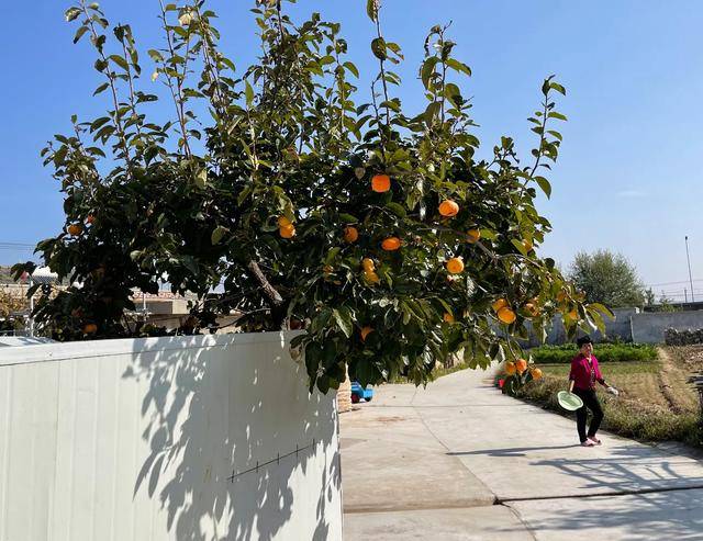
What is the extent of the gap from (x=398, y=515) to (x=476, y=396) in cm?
984

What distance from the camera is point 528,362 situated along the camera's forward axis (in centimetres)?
333

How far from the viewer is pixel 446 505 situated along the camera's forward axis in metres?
5.82

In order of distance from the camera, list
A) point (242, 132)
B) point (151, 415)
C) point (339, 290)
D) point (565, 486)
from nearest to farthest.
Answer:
point (151, 415) < point (339, 290) < point (242, 132) < point (565, 486)

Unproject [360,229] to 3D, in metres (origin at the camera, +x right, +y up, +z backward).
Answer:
(0.04, 0.19, -2.80)

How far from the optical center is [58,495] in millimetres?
1770

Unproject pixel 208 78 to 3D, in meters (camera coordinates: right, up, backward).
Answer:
(-0.74, 1.00, -3.17)

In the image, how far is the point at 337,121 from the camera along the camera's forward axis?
3557mm

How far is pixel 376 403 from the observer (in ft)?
46.5

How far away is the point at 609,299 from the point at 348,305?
4817cm

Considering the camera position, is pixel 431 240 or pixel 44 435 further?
pixel 431 240

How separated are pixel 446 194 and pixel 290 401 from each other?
4.76 feet

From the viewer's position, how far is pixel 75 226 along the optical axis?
3238 mm

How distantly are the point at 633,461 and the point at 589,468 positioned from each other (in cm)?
64

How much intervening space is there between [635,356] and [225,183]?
22.0m

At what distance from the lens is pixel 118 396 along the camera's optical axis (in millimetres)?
2086

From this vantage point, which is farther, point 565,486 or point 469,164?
point 565,486

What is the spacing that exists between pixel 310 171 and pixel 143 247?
3.16ft

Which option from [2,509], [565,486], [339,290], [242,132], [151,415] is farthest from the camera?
[565,486]

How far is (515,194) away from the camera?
2.98m

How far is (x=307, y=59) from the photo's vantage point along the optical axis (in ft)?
11.2

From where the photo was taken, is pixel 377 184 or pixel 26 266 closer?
pixel 377 184

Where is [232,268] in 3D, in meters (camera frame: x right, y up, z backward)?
(-0.72, 0.01, -3.71)
